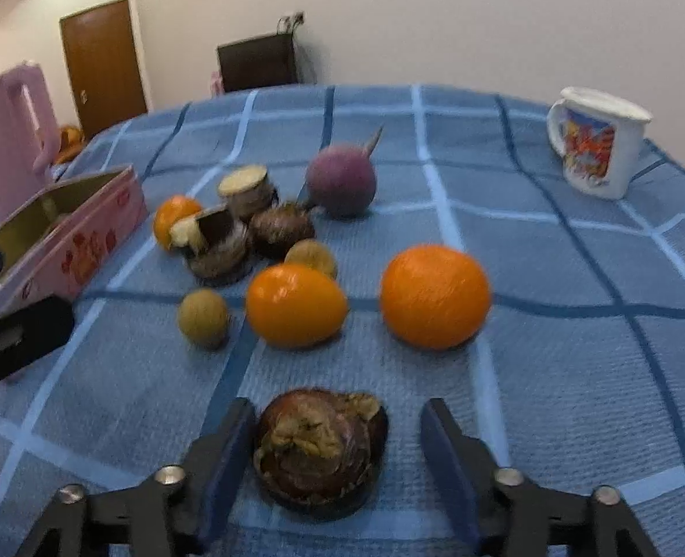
depth at the purple radish at column 341, row 186: 22cm
depth at the blue checked cloth at column 592, row 285: 18cm
depth at the dark mangosteen at column 324, row 453: 9cm
